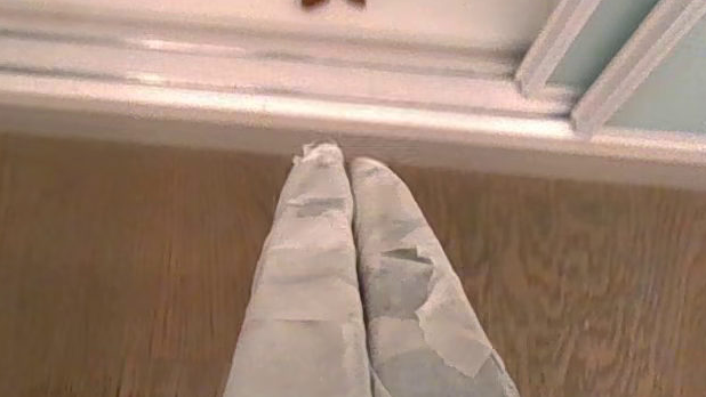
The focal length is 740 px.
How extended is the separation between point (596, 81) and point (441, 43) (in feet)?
0.51

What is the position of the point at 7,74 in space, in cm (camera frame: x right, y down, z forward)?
(-33.3, -11.9, 67.6)

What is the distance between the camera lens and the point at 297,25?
0.73m

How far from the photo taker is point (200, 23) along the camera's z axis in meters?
0.72

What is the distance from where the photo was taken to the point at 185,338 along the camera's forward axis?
675 millimetres

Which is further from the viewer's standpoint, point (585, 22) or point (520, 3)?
point (520, 3)

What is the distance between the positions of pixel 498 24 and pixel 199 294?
1.321 ft

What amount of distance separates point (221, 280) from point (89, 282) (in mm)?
126

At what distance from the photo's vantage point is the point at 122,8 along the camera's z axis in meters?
0.71

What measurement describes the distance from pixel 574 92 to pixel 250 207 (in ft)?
1.09

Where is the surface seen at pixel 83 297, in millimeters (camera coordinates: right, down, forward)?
(-257, 94, 675)

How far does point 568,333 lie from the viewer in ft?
2.40

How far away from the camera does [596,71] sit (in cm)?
69.5

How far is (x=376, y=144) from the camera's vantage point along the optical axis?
2.398 feet

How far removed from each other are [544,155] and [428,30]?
0.561 ft

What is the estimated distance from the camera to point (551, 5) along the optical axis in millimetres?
766

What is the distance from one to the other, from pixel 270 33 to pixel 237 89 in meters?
0.07

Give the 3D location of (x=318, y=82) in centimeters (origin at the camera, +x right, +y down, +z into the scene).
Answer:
(-3.7, -11.2, 71.8)

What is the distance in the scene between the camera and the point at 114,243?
69.9 cm
